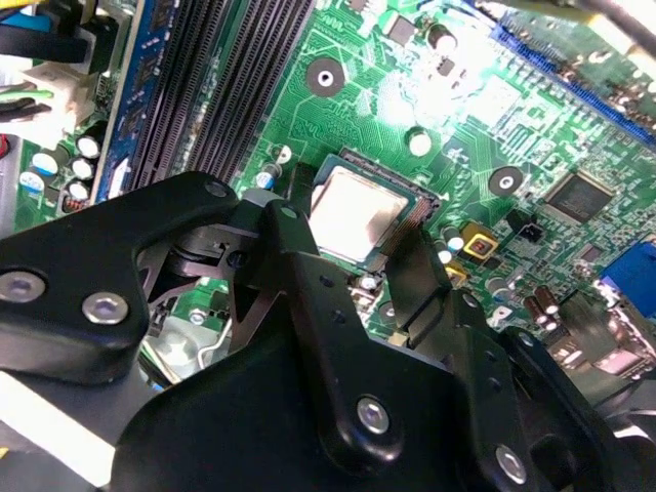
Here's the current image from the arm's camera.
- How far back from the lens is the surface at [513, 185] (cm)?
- Around 15 centimeters
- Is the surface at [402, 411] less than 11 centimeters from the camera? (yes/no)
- Yes
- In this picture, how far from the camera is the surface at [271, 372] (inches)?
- Around 3 inches
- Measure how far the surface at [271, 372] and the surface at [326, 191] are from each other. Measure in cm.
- Around 8 centimeters
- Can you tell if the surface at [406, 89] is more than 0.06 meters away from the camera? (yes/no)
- Yes
